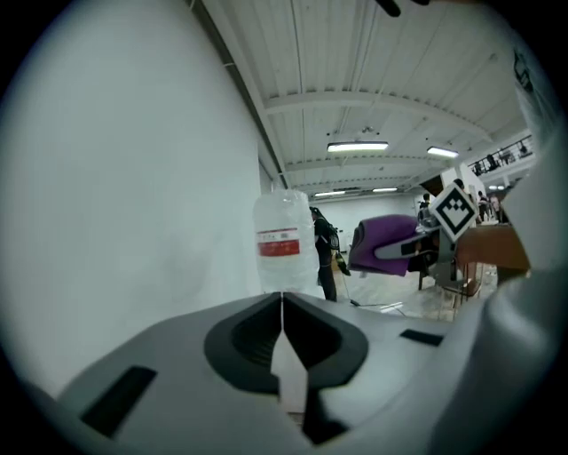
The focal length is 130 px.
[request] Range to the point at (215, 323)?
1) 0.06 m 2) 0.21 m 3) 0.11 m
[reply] 1) 0.06 m
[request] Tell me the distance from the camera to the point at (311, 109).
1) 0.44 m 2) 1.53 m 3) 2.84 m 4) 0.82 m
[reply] 2) 1.53 m
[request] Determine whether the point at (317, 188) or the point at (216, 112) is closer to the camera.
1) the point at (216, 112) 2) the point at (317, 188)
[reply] 1) the point at (216, 112)
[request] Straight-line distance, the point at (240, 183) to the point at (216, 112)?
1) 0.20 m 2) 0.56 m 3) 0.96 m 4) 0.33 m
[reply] 2) 0.56 m
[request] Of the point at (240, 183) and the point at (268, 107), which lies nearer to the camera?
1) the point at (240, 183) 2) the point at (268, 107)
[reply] 1) the point at (240, 183)
